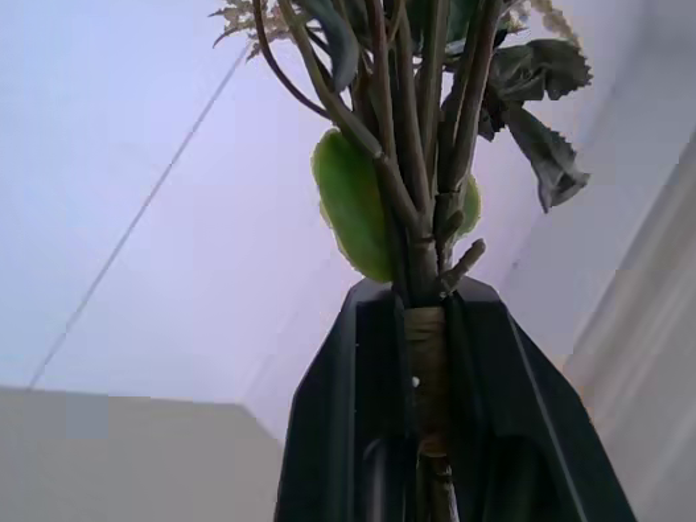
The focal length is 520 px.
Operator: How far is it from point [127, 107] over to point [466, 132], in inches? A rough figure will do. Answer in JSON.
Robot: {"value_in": 21}
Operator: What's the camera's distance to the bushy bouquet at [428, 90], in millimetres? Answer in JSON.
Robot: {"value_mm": 91}
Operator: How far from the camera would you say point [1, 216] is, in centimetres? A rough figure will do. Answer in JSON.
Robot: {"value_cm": 51}
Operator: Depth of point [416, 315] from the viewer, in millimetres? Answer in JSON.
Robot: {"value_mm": 85}
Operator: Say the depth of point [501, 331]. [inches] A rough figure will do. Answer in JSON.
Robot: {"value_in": 3}
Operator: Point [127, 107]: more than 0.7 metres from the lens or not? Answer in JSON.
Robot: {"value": false}
